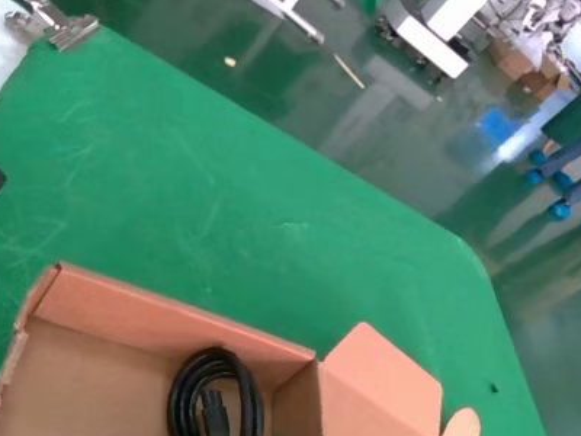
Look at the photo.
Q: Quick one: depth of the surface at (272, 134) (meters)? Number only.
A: 0.654
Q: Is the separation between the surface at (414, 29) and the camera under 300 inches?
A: yes
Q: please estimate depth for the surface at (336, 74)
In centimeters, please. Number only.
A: 313.2
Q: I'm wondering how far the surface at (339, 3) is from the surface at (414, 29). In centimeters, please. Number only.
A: 55.4
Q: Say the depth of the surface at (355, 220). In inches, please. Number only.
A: 25.2
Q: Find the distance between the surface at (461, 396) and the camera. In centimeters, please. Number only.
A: 53.8
